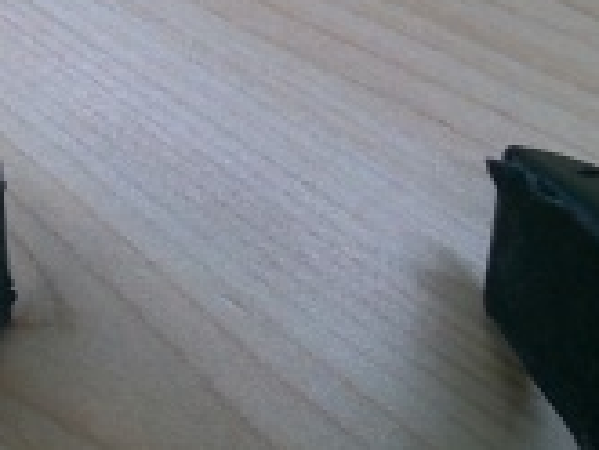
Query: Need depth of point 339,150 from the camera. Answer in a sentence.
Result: Measured from the camera, point 339,150 is 0.120 metres away.
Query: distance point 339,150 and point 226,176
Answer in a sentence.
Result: Point 226,176 lies at a distance from point 339,150 of about 0.018 metres.
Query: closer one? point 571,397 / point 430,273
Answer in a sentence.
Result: Between point 571,397 and point 430,273, the lens is nearest to point 571,397.
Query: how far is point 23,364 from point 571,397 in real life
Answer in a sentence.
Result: Point 571,397 and point 23,364 sit about 0.063 metres from each other.
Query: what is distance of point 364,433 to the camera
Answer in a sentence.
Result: Seen from the camera, point 364,433 lies at a depth of 0.102 metres.
